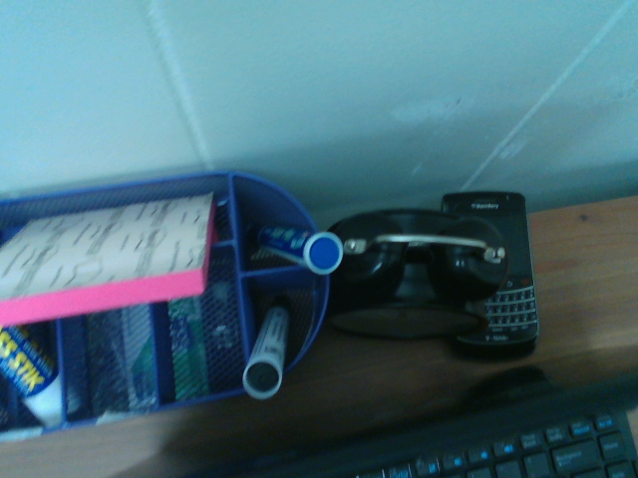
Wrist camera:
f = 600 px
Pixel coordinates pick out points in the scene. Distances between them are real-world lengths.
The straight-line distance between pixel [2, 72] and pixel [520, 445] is 34.3 centimeters.
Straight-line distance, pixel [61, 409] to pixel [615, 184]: 47.5 centimeters.
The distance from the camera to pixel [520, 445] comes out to 37.7 centimeters.
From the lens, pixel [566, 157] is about 43.9 centimeters away.
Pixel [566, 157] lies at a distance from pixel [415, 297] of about 20.2 centimeters.
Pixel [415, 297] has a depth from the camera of 31.0 centimeters.
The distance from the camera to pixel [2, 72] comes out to 20.9 centimeters.
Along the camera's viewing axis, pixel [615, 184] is 54.0 centimeters out.
